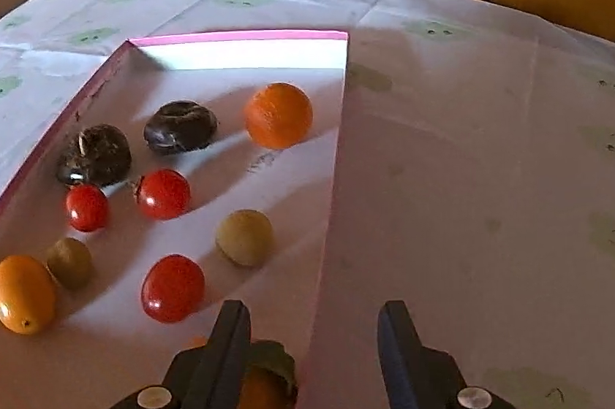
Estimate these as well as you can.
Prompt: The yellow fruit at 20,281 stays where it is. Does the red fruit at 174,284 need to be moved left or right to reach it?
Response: Left.

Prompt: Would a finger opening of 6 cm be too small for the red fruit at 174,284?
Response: No.

